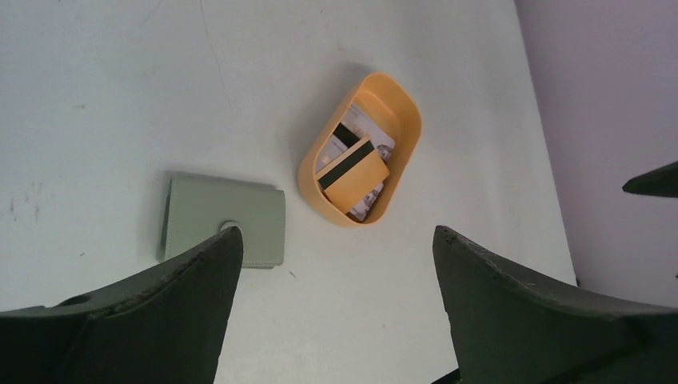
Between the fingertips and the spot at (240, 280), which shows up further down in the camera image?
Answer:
The spot at (240, 280).
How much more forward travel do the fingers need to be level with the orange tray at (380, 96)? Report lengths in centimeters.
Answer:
29.8 centimeters.
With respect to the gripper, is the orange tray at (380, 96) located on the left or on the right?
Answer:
Right.
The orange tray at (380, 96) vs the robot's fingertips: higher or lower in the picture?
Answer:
Higher.
